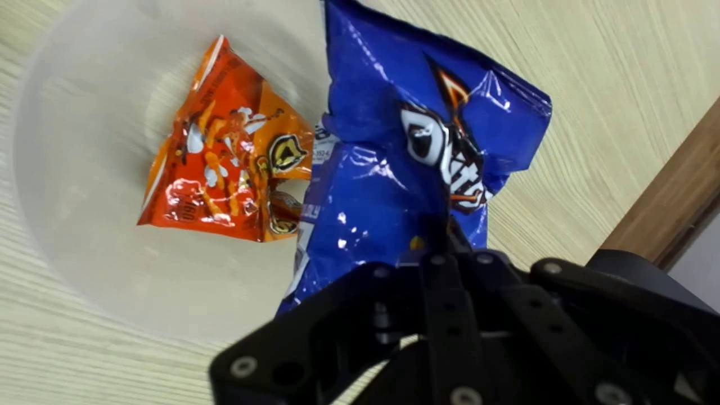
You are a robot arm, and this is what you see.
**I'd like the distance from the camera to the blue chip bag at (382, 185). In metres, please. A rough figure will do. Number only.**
0.15

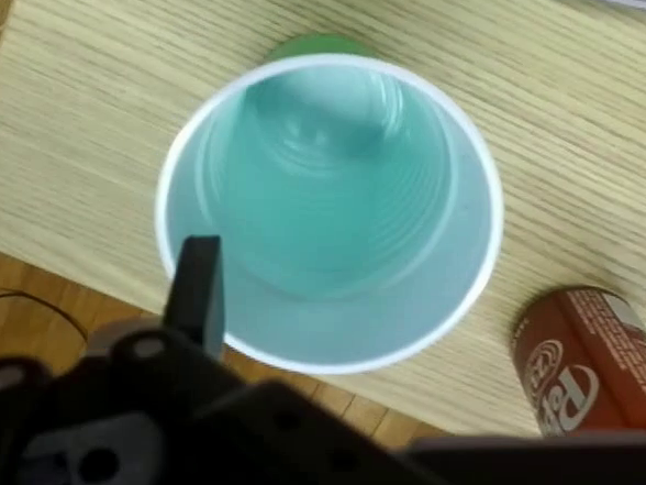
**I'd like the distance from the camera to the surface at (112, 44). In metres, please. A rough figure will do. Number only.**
0.31

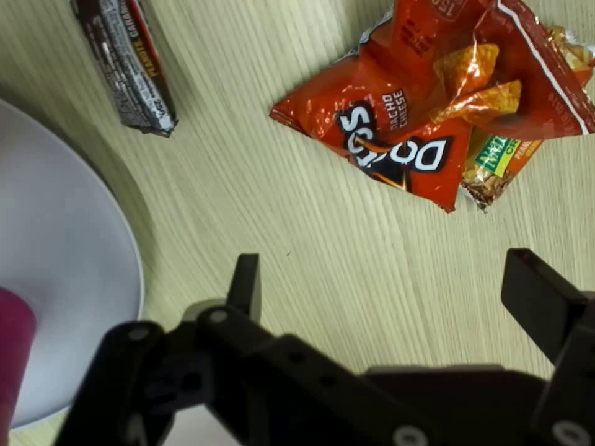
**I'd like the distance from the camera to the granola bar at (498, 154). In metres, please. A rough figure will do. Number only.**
0.30

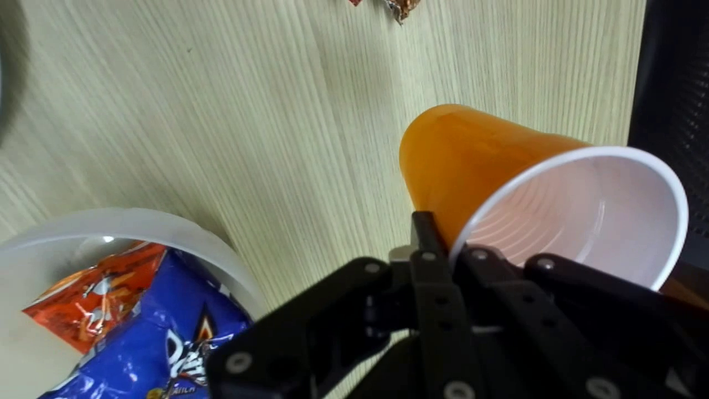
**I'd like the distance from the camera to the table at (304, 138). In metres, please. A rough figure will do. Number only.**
0.32

